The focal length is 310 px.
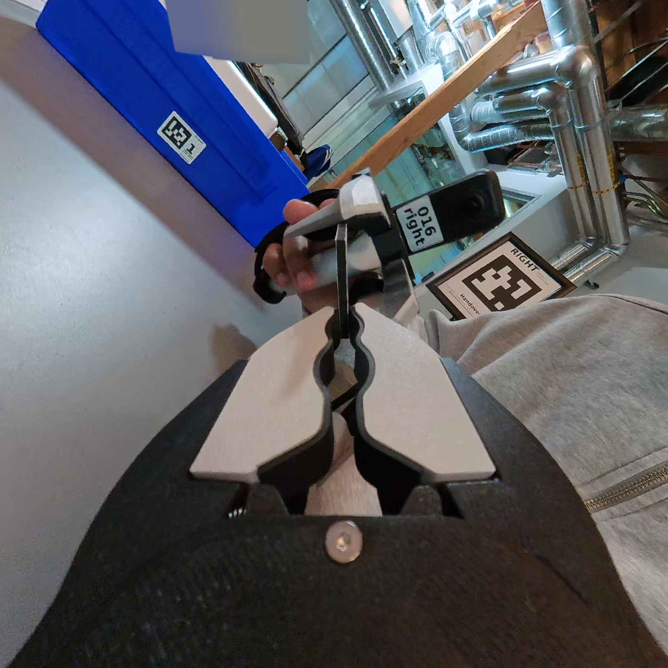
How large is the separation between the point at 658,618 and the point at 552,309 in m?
0.276

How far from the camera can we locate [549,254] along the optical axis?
9.927ft

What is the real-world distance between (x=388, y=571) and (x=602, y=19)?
3.787 metres

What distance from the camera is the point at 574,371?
0.276 meters

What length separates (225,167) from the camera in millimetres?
355

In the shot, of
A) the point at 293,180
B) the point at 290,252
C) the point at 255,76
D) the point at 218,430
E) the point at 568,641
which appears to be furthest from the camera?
the point at 255,76

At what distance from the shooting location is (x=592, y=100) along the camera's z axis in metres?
1.930

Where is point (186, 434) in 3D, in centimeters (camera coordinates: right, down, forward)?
(-3.4, 2.3, 7.4)

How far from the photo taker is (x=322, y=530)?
0.052 m

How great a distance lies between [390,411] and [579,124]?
3.018m

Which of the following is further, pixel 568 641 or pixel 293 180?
pixel 293 180

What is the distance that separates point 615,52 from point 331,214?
12.842ft

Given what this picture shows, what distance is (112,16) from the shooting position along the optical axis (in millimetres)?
282

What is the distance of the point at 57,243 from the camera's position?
16.4 centimetres

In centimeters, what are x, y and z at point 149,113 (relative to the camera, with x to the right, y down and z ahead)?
(-18.7, -22.6, 32.6)

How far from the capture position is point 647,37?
2.258 meters

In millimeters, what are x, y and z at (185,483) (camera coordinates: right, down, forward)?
(-29, 30, 65)

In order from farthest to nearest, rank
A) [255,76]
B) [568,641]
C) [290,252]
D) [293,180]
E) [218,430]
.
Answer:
1. [255,76]
2. [293,180]
3. [290,252]
4. [218,430]
5. [568,641]

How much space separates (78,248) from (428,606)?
214 mm

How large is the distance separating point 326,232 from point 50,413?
5.94 inches

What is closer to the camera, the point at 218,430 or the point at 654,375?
the point at 218,430

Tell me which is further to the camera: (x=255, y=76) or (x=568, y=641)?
(x=255, y=76)

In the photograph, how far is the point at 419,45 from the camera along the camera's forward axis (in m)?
3.888
